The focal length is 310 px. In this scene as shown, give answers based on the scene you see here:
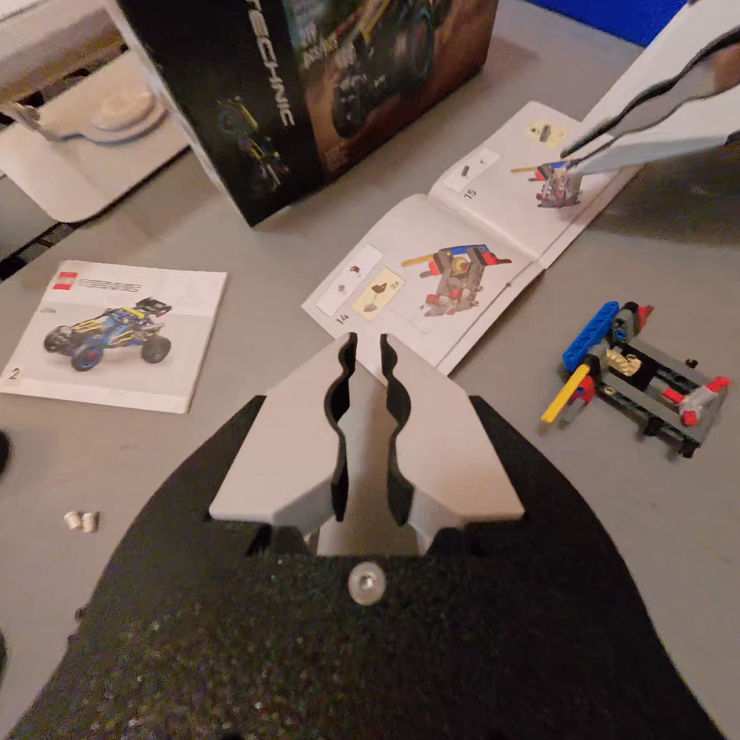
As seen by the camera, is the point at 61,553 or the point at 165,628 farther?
the point at 61,553

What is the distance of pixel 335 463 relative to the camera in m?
0.075

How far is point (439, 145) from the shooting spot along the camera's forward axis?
0.254 metres

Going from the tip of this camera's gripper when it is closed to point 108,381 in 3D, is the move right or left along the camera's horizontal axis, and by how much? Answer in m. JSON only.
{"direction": "left", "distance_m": 0.170}

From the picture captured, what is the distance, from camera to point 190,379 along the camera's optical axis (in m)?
0.200

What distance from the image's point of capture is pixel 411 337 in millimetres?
188

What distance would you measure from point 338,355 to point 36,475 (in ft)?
0.701

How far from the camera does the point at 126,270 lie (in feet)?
0.755

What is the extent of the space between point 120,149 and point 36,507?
29.3 cm

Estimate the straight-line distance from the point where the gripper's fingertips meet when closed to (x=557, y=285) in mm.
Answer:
140

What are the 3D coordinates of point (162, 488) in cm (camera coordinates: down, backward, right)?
(2.7, -7.0, -4.7)

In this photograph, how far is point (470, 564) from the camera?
0.052 metres

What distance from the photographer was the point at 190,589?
50mm

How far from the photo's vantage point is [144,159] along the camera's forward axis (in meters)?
0.269

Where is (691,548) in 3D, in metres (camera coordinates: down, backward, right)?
(0.087, -0.151, 0.156)

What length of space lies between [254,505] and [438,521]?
39mm

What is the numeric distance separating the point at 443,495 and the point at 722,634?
18.3cm

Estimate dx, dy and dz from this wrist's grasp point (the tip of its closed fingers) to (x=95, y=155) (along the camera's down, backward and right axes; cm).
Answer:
(-17.6, -12.3, -24.4)

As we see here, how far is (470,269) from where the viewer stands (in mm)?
189

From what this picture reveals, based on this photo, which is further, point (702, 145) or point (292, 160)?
point (292, 160)

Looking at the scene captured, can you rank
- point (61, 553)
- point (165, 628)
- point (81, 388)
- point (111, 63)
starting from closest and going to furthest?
point (165, 628), point (61, 553), point (81, 388), point (111, 63)

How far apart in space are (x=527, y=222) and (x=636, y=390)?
0.427 ft

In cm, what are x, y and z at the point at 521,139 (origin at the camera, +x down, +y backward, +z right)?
(-18.4, -24.7, 12.1)

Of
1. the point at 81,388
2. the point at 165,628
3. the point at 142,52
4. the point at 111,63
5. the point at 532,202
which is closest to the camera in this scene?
the point at 165,628

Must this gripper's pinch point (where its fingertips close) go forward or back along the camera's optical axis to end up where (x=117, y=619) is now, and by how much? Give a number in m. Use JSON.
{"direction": "back", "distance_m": 0.104}

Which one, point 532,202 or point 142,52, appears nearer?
point 142,52
